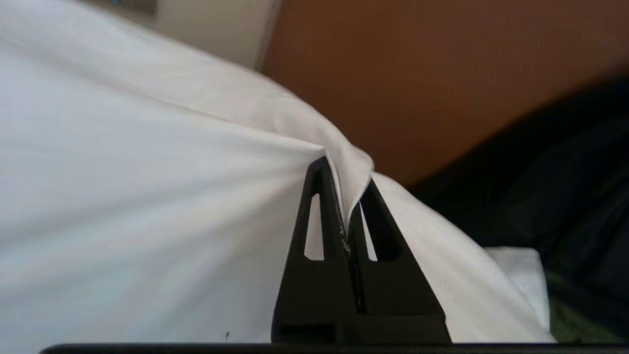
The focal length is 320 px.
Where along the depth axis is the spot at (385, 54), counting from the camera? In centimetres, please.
39.3 cm
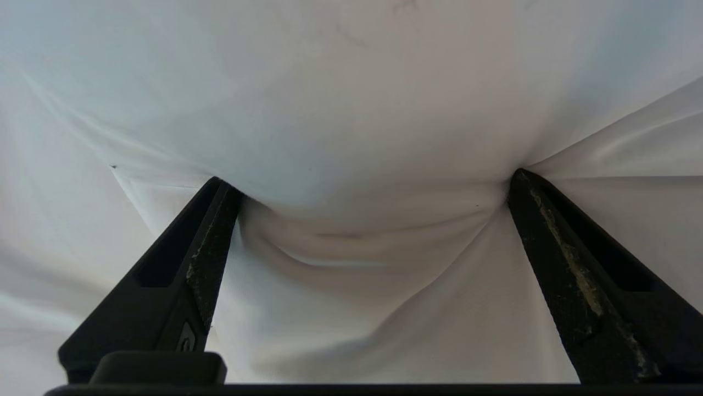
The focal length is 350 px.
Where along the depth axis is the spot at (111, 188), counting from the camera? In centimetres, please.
14.3 cm
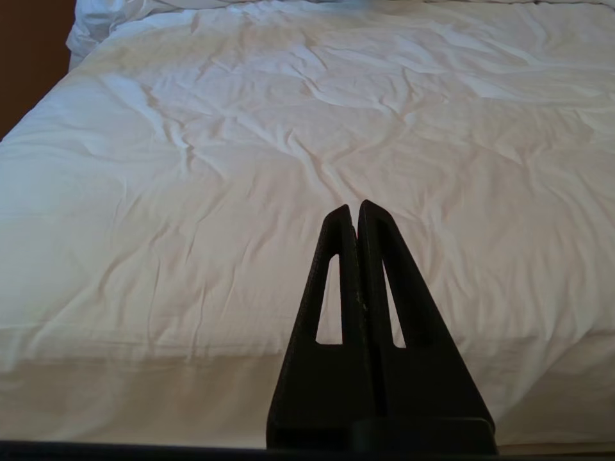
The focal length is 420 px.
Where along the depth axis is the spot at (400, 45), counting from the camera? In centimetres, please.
92.5 cm
